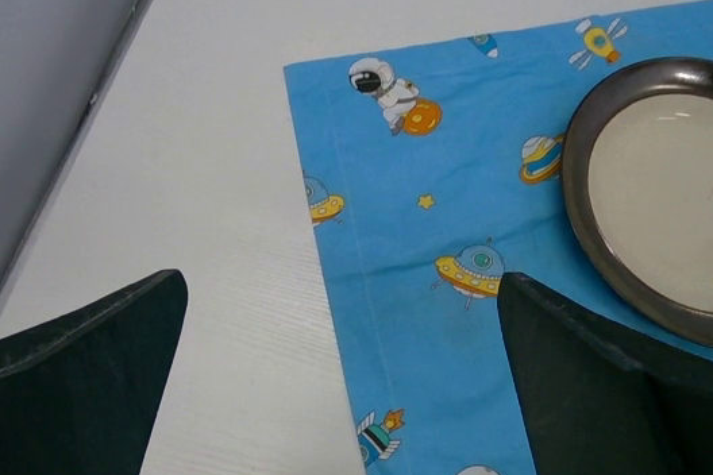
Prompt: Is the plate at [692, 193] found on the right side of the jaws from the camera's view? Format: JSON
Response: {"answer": true}

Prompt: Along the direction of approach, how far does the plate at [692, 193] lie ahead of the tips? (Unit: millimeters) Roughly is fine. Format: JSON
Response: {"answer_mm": 187}

